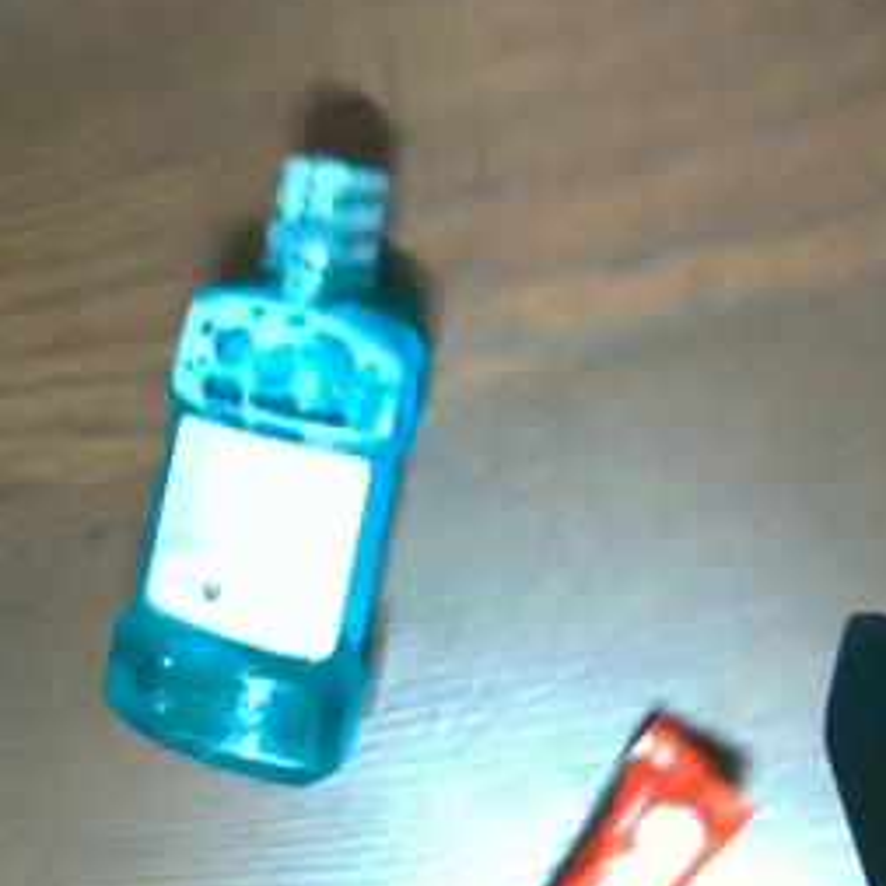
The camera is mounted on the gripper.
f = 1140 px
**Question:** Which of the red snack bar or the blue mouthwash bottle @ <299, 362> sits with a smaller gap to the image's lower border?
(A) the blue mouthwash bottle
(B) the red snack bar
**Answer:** B

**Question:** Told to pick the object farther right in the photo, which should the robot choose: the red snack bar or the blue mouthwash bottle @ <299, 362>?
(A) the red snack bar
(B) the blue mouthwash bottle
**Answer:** A

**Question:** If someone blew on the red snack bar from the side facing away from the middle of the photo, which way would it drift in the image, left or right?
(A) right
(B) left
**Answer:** B

